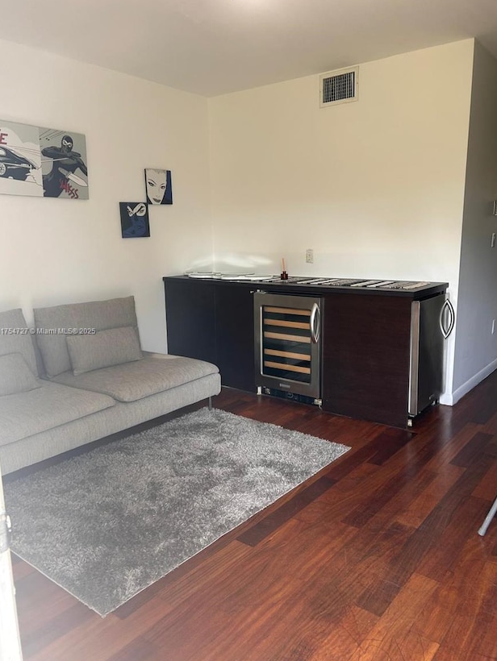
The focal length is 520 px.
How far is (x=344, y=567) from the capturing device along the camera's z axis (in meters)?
2.03

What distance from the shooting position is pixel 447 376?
3796 mm

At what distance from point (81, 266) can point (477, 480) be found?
2960 millimetres

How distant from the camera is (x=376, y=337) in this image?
11.3 feet

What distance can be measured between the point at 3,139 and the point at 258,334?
2.17m

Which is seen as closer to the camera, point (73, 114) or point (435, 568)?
point (435, 568)

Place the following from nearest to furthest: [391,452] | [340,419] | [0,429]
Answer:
[0,429], [391,452], [340,419]

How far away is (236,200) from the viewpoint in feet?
15.6

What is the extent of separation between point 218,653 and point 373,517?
3.34 ft

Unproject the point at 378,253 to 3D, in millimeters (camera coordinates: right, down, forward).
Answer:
(997, -589, 3972)

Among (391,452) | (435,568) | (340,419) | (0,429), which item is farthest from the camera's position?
(340,419)

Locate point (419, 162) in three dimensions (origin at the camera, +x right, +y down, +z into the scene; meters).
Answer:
(1.21, -1.20, 3.70)

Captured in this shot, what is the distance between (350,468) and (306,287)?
1384mm

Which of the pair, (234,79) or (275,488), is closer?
(275,488)

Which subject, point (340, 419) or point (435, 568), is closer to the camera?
point (435, 568)

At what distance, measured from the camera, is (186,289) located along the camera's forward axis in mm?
4403

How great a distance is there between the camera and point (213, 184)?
4.87m

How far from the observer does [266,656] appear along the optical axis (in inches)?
63.1

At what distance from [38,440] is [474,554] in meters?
2.08

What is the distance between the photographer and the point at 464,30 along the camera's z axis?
3.20 metres

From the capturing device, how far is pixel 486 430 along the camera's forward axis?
335 centimetres

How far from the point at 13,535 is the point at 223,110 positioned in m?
3.83

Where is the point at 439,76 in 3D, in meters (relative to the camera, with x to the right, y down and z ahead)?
(1.29, -1.71, 3.51)
